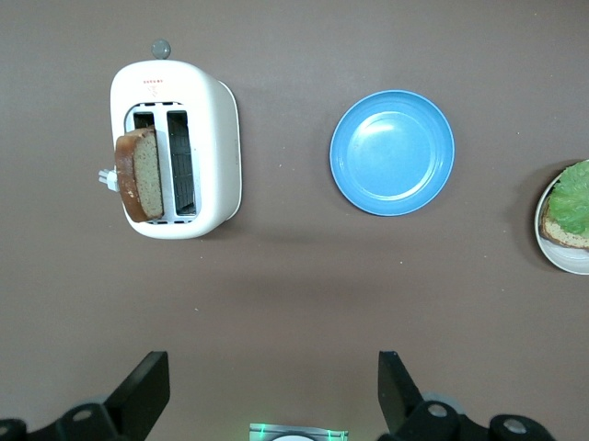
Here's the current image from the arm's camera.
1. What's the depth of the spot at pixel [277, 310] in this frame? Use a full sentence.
The distance between the lens and the spot at pixel [277, 310] is 0.651 meters.
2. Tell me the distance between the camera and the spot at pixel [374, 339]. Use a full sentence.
The photo places the spot at pixel [374, 339] at a depth of 0.658 meters.
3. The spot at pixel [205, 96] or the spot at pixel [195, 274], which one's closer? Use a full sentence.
In this photo, of the spot at pixel [195, 274] and the spot at pixel [205, 96], the one closer to the camera is the spot at pixel [205, 96].
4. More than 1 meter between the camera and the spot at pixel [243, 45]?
nope
